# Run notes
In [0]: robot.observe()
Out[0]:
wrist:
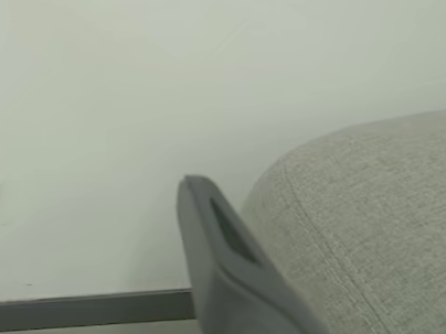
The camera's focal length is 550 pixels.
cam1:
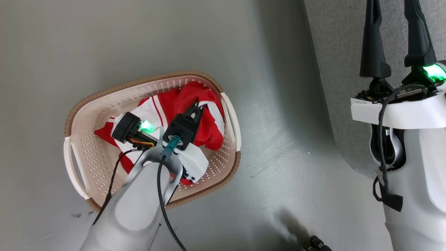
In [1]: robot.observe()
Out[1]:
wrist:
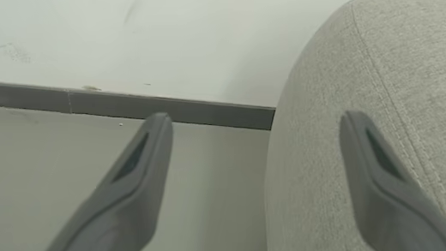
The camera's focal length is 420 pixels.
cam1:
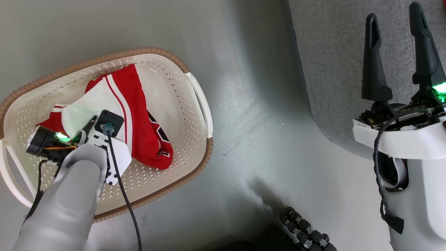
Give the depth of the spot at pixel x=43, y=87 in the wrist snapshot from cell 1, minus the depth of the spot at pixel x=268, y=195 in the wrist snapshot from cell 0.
32.8 centimeters.
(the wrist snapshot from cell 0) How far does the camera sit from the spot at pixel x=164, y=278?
67.3 centimeters.
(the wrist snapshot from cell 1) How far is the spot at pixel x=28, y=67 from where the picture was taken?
67.3 centimeters.
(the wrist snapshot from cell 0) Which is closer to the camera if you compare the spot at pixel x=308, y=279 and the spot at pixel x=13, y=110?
The spot at pixel x=308, y=279.
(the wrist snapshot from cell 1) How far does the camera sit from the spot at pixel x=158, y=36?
62.7 centimeters.
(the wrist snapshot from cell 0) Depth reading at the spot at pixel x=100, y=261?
63.8 centimeters.
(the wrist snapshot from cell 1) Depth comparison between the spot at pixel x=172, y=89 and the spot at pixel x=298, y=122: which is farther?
The spot at pixel x=172, y=89.
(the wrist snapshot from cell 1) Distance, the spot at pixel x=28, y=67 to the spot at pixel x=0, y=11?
9.3 centimeters.
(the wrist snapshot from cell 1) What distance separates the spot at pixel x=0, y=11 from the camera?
61.5 centimeters.
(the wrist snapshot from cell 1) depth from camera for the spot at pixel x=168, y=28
61.7 centimeters.
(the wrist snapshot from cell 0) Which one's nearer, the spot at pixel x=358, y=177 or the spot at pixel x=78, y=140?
The spot at pixel x=358, y=177.
